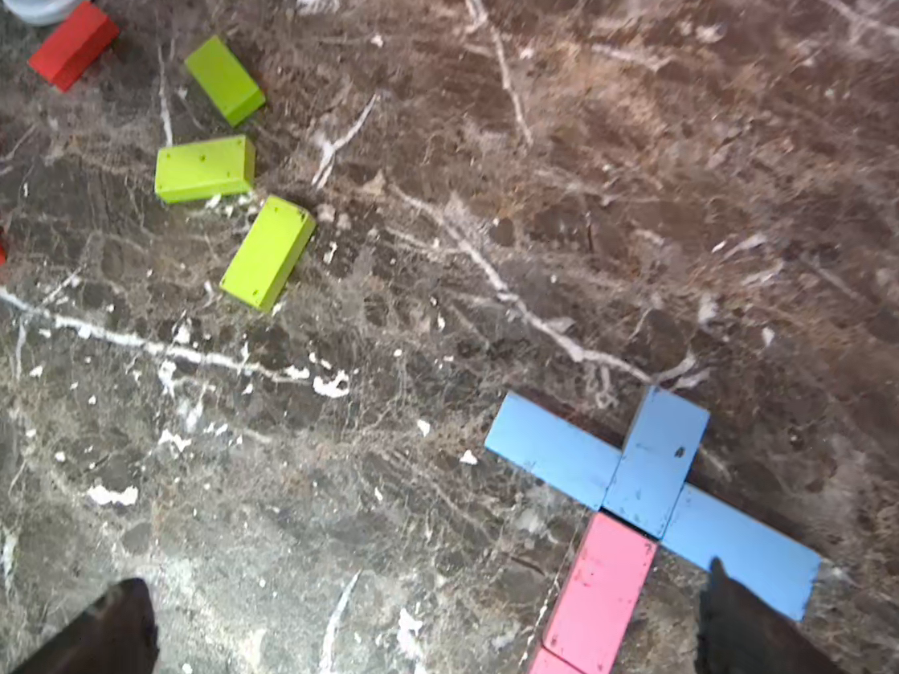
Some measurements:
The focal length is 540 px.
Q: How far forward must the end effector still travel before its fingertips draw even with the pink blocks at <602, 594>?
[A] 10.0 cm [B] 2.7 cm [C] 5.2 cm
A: [A] 10.0 cm
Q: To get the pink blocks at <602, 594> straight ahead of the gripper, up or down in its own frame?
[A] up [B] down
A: [B] down
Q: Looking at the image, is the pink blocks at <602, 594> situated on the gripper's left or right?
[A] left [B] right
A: [B] right
